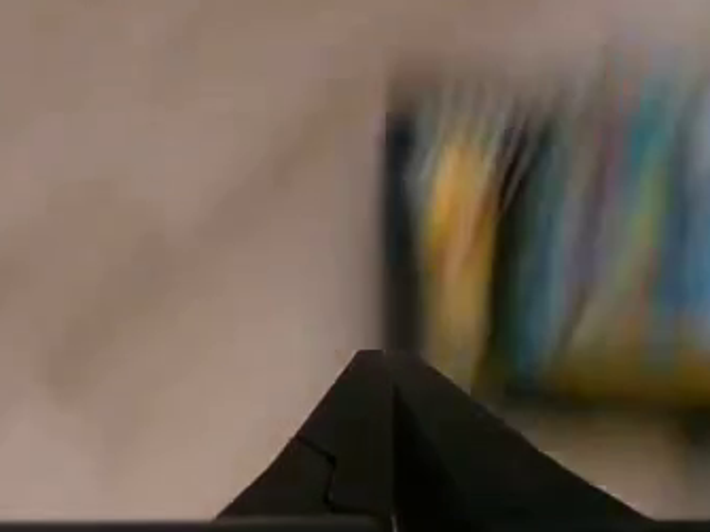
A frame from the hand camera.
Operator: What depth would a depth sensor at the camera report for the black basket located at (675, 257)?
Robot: 9.8 in
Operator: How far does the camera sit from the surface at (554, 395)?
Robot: 9.6 in
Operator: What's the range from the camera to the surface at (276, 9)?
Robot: 9.9 in
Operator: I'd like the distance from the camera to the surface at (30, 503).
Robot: 9.2 in
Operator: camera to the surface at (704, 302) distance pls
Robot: 9.7 in
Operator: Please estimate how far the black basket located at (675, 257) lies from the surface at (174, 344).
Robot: 7.1 in
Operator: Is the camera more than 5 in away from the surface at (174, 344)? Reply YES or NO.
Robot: YES
